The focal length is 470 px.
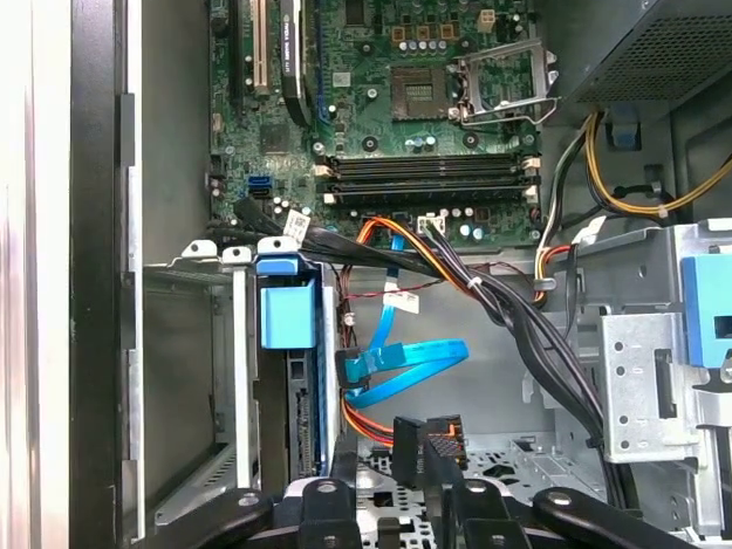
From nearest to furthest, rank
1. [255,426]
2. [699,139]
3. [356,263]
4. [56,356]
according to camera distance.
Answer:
[255,426] < [356,263] < [699,139] < [56,356]

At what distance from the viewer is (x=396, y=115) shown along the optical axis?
347 mm

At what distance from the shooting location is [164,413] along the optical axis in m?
0.252

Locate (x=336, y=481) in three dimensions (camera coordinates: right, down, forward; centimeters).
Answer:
(-0.7, 5.2, 11.7)

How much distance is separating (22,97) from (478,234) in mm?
381

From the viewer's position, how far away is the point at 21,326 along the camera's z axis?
1.181 ft

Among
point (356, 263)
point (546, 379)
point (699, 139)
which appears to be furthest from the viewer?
point (699, 139)

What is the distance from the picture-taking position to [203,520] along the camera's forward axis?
0.318 feet

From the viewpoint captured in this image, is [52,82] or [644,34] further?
[52,82]

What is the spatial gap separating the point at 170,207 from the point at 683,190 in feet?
1.184

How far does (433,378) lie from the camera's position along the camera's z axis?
0.353m

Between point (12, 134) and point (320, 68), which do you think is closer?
point (320, 68)

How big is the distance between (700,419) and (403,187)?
0.219 metres

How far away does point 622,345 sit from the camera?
0.192 m

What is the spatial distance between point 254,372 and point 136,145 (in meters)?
0.109

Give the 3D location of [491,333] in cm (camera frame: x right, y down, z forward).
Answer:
(9.6, 4.5, 35.5)

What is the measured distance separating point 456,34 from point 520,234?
15.9 cm

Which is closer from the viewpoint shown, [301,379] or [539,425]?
[301,379]

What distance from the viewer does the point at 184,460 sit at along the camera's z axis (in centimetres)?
27.4

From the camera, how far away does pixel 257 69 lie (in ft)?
1.105

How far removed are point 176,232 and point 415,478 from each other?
0.193 metres

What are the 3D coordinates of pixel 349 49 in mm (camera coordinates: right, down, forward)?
(-12, -171, 353)

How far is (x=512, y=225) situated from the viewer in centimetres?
34.3
